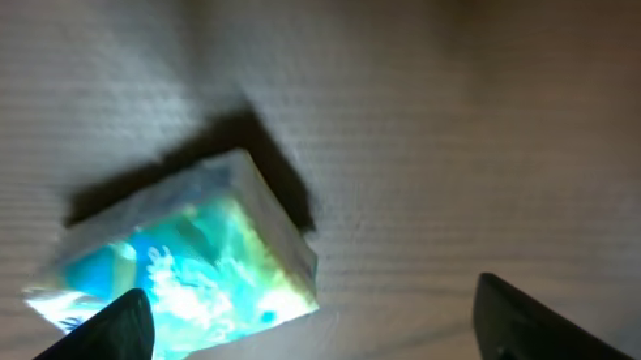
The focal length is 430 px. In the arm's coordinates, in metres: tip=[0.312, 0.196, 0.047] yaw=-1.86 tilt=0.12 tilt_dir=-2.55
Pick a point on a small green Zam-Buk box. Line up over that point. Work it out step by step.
Small green Zam-Buk box: at (199, 243)
Where the gripper would land: (286, 186)
Offset right in the picture: about -0.025 m
Offset up in the picture: about 0.001 m
Picture right, in the arm's axes = (cos(yaw), sin(yaw)) = (cos(-1.86), sin(-1.86)) = (-0.285, -0.958)
Picture up, in the arm's axes = (-sin(yaw), cos(yaw)) = (0.958, -0.285)
Move = offset right * picture right + offset up * picture up = -0.025 * (-0.285, -0.958) + 0.001 * (0.958, -0.285) = (0.008, 0.024) m
Goal = tip + move = (0.312, 0.196) + (0.008, 0.024) = (0.320, 0.220) m
Distance to move = sqrt(0.008^2 + 0.024^2) = 0.025 m
Lined up to begin with (within 0.02 m)? 0.025 >= 0.02, so no
